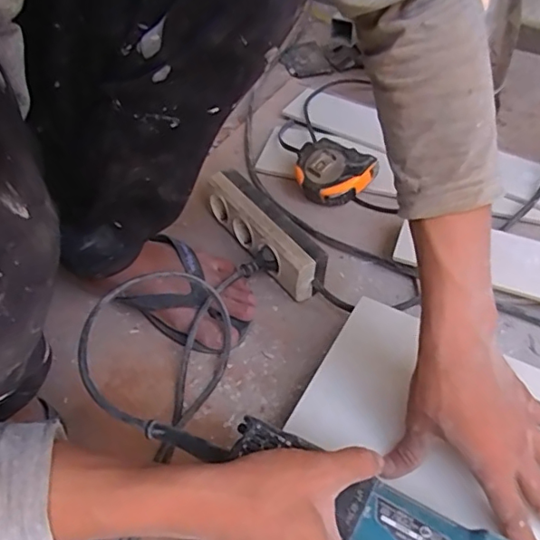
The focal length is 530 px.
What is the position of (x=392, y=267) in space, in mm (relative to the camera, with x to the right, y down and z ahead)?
(144, -3, 624)

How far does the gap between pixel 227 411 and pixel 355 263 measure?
0.24 metres

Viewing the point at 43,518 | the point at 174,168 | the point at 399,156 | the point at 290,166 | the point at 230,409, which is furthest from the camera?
the point at 290,166

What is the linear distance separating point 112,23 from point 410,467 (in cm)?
37.1

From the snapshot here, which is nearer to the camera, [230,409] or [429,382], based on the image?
[429,382]

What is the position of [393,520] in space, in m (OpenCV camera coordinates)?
(0.077, 0.156, 0.330)

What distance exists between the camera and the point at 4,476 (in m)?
0.30

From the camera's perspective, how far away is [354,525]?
1.081 ft

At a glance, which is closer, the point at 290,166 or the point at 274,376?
the point at 274,376

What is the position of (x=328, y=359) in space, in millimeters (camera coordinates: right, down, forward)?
(54, 83, 494)

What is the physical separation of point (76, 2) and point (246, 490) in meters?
0.28

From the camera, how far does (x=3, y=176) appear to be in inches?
5.87

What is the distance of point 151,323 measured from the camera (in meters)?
0.59

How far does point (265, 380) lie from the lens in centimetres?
54.1

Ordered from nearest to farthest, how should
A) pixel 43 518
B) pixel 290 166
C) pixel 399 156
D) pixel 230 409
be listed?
1. pixel 43 518
2. pixel 399 156
3. pixel 230 409
4. pixel 290 166

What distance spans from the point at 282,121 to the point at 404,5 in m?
0.54

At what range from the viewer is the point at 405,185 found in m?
0.35

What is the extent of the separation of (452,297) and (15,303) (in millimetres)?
268

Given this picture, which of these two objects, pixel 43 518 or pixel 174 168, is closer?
pixel 43 518

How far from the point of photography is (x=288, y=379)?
540 millimetres

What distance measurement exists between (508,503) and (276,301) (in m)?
0.31

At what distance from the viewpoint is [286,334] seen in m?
0.58

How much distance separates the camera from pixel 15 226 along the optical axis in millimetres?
153
